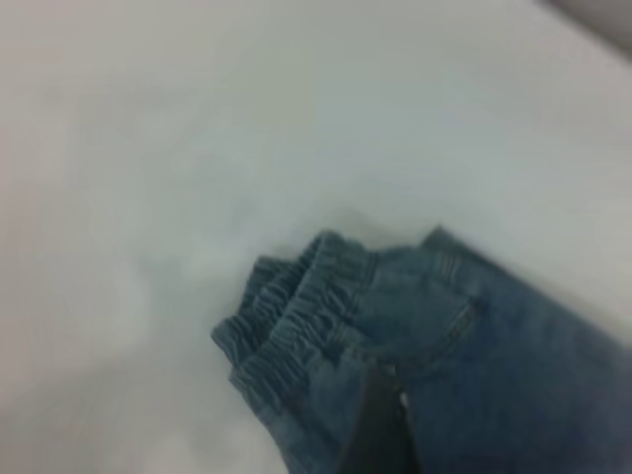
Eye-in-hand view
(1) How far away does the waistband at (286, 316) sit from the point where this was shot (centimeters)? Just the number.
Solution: 45.7
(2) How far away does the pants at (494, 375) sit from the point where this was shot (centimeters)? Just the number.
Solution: 43.5
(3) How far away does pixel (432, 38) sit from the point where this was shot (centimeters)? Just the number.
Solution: 49.7
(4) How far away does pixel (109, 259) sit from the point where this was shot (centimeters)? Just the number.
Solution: 49.7
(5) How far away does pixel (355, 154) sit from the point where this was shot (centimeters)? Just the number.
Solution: 48.4
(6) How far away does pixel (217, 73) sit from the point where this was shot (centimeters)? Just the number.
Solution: 51.6
